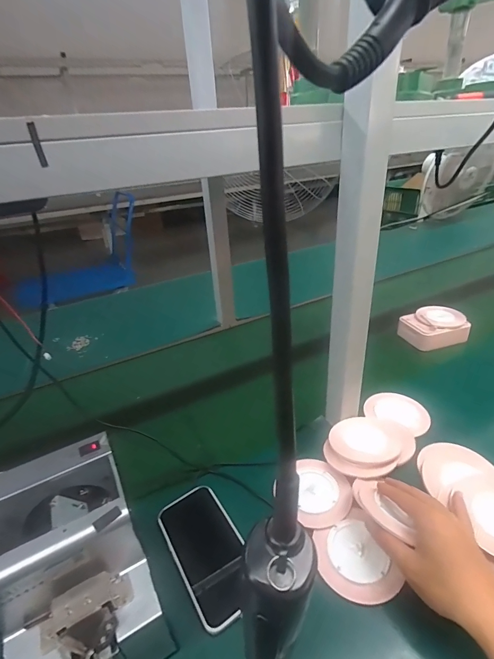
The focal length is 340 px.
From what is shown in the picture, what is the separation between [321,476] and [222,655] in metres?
0.220

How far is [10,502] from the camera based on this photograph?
1.095 feet

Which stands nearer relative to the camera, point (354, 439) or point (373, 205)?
point (373, 205)

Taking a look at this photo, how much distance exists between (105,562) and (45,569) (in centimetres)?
4.9

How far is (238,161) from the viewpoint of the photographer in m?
1.185

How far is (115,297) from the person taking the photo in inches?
41.95

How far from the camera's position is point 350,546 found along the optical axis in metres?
0.399

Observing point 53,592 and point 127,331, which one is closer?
point 53,592

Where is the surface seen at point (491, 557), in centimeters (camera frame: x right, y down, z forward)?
(26.7, 24.9, 37.6)

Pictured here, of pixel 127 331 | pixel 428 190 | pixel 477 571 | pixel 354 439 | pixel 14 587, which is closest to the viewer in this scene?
pixel 14 587

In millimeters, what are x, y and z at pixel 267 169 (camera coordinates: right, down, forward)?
(6, -45, 98)

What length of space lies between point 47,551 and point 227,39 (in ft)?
2.794

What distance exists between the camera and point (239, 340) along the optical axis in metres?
0.906

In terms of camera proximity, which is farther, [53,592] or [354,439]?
[354,439]

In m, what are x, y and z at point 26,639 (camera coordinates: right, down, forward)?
(-0.185, 0.260, 0.289)

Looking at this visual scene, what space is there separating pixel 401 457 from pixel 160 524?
1.074 ft

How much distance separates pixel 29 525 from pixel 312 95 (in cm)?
64.6

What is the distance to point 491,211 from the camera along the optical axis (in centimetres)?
161.3

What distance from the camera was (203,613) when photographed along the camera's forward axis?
0.349 meters

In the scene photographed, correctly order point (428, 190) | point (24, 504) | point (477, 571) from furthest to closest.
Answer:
point (428, 190)
point (24, 504)
point (477, 571)

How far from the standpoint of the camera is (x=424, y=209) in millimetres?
1532

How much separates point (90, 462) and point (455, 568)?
1.195 ft

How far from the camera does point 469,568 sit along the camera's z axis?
309 mm
